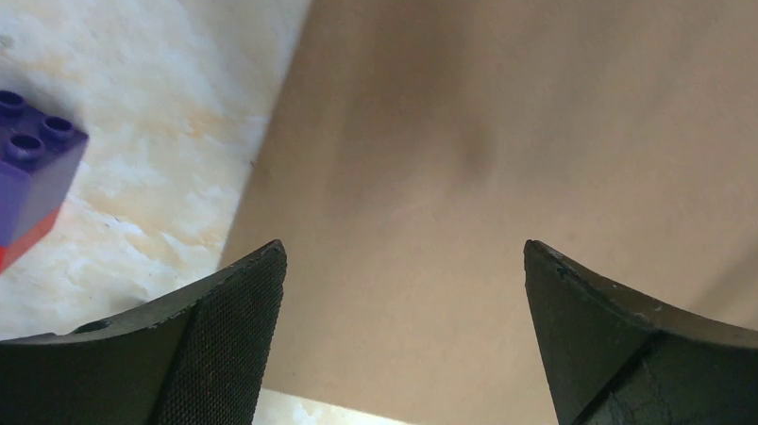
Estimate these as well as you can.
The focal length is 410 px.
**Question:** Along the gripper's forward direction, how far do the fingertips have left to the purple studded brick?
**Answer:** 22 mm

**Question:** Is the target, the purple studded brick, left or right of where the fingers are?
(A) left
(B) right
**Answer:** A

